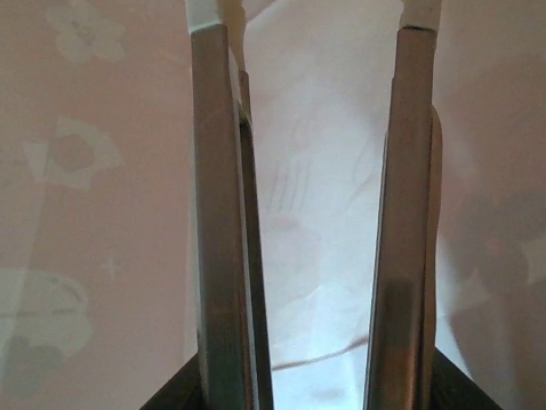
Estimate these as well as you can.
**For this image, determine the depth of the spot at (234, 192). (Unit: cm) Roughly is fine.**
Estimated at 8 cm.

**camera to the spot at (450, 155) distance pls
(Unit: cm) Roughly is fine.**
Estimated at 18 cm.

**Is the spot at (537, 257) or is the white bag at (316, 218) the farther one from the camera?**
The white bag at (316, 218), it's more distant.

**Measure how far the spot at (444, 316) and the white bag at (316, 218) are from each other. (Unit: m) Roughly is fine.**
It's about 0.08 m.

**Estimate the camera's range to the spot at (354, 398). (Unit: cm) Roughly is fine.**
Roughly 24 cm.

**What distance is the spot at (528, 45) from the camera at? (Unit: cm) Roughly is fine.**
Approximately 16 cm.

